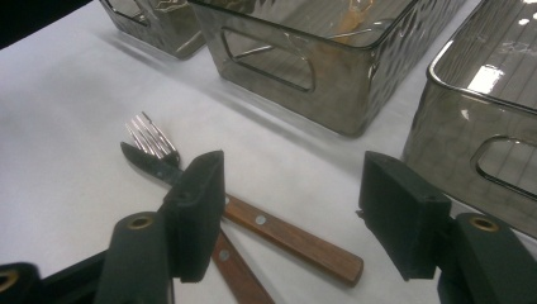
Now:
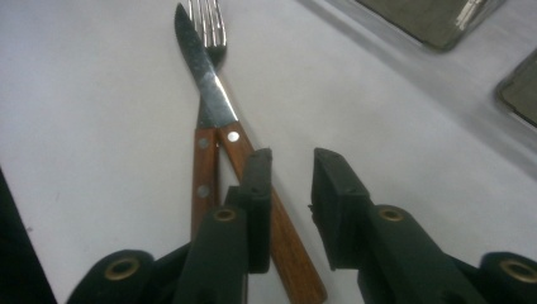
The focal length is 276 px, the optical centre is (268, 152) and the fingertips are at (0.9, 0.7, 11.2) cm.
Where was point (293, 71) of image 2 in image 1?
[237, 169]
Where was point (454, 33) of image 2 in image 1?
[359, 122]
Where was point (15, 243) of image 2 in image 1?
out of view
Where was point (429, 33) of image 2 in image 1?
[342, 124]
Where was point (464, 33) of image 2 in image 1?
[366, 121]
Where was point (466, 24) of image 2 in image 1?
[366, 115]
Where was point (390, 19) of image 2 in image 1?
[311, 118]
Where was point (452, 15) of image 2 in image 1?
[357, 109]
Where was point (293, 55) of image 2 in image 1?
[235, 155]
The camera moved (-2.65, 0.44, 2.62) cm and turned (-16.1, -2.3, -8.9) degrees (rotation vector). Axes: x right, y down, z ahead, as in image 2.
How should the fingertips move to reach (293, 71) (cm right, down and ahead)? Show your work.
Same point in image 1: (237, 169)
Lens distortion: small
Corrected for the turn = (237, 169) rotated by (16.1, 2.3, 8.9) degrees = (251, 87)
Parallax in x = 251 - 293 = -42 px
Pixels from centre = 251 - 268 = -17 px
Depth = (focal length * move right - pixels from centre * move ahead) / parallax = (276 * (-2.65) - (-17) * 2.62) / (-42) = (-731.4 - (-44.54)) / (-42) = -686.86 / (-42) = 16.4 cm
Right of the camera = (x - centre x) * depth / focal length = (293 - 268) * 16.4 / 276 = 1.5 cm
Down from the camera = (y - centre y) * depth / focal length = (71 - 152) * 16.4 / 276 = -4.8 cm
From the fingertips = (right, down, depth) - fingertips = (1.5, -4.8, 16.4) - (0.9, 0.7, 11.2) = (0.6, -5.5, 5.2) cm
Is that point where the fingertips would close? no
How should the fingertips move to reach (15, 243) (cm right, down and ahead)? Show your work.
Same point in image 1: out of view, so can't triangulate
Depth ≈ 15.3 cm
Right of the camera = (x - centre x) * depth / focal length = (15 - 268) * 15.3 / 276 = -14.0 cm
Down from the camera = (y - centre y) * depth / focal length = (243 - 152) * 15.3 / 276 = 5.0 cm
From the fingertips = (right, down, depth) - fingertips = (-14.0, 5.0, 15.3) - (0.9, 0.7, 11.2) = (-14.9, 4.3, 4.1) cm
Is that point where the fingertips would close? no
